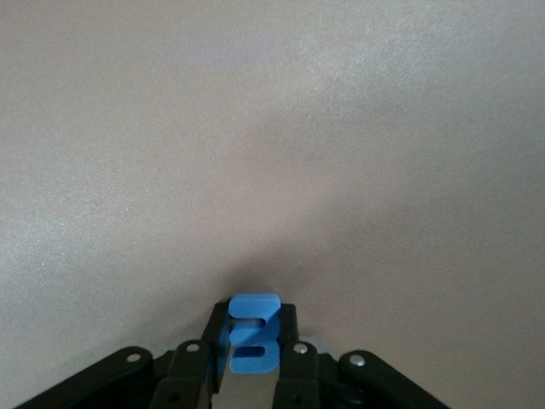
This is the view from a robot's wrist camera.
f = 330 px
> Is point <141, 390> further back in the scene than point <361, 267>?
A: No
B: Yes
A
